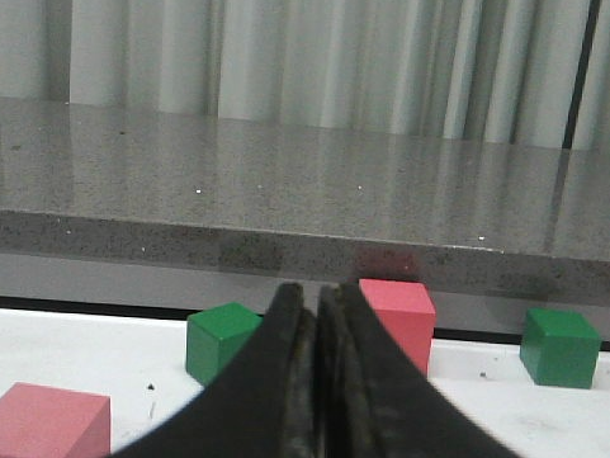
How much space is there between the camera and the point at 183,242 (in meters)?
0.578

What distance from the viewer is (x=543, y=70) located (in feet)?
3.787

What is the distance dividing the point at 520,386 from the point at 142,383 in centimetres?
31.2

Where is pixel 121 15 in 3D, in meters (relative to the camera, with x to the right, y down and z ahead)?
(-0.332, -0.385, 1.118)

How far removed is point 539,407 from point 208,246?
31.3 cm

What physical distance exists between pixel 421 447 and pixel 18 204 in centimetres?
58.7

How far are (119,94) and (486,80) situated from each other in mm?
696

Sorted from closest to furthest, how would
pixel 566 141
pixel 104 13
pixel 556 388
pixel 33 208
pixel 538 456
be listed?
pixel 538 456, pixel 556 388, pixel 33 208, pixel 104 13, pixel 566 141

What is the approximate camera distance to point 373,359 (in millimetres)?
87

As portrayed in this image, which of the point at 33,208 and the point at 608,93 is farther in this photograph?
the point at 608,93

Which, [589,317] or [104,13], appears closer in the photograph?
[589,317]

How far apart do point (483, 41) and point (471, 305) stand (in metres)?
0.722

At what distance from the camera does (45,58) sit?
1.128 m

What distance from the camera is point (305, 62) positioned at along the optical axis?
1164mm

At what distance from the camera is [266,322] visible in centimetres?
10.0

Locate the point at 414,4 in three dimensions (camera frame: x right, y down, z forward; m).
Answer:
(0.196, -0.404, 1.093)

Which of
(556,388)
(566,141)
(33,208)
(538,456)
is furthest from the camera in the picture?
(566,141)

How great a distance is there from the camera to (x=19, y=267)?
0.592m

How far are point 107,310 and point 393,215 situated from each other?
29.9 centimetres

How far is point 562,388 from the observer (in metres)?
0.540

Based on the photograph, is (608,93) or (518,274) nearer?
(518,274)

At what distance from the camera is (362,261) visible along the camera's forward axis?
22.85 inches

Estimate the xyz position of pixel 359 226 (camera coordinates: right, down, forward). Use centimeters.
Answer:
(5.3, -0.3, 60.5)
